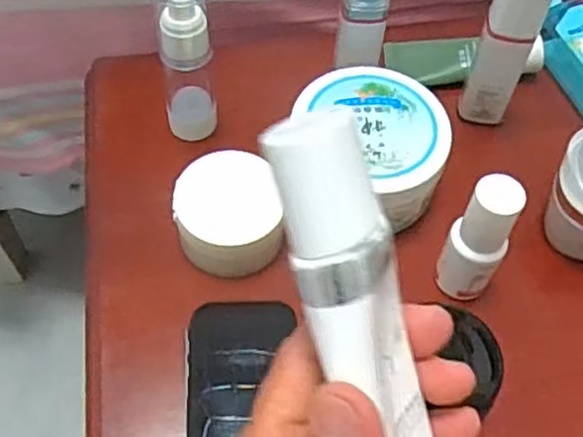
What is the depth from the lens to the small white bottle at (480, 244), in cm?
38.2
